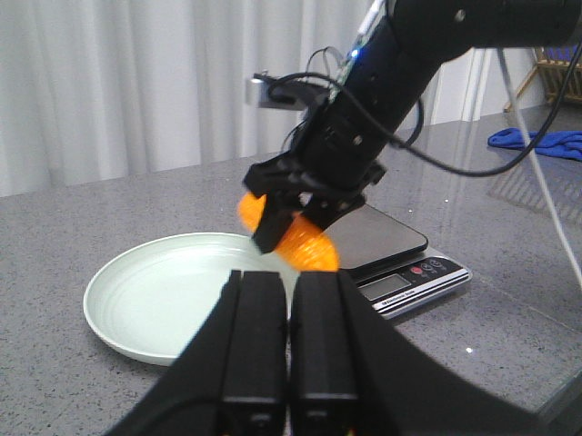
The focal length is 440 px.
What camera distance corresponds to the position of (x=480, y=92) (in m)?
1.202

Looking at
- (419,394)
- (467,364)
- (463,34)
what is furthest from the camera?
(467,364)

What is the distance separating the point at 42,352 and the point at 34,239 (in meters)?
0.223

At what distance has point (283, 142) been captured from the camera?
94.2 cm

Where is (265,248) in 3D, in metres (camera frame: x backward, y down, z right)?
(-0.386, 0.044, -0.023)

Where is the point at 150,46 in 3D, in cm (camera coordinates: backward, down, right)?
(-72.4, -24.4, -22.8)

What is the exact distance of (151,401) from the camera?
0.222ft

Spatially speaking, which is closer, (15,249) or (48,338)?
(48,338)

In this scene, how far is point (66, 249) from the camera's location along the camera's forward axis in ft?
1.732

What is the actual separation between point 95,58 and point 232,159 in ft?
0.976

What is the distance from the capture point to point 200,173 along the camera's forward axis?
0.790 meters

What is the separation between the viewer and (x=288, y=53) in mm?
871

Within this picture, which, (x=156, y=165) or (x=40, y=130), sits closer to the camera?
(x=40, y=130)

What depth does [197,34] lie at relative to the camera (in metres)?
0.748

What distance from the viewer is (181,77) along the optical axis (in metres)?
0.750

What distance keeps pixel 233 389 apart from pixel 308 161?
289 mm

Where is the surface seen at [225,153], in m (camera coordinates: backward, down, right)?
(-0.870, -0.088, -0.128)

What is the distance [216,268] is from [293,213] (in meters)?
0.156

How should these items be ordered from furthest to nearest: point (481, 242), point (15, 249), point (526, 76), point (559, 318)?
point (526, 76), point (481, 242), point (15, 249), point (559, 318)

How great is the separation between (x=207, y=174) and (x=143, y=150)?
0.398ft

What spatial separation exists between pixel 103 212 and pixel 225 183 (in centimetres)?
20.0

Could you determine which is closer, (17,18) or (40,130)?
(17,18)

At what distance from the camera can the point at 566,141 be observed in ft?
3.100
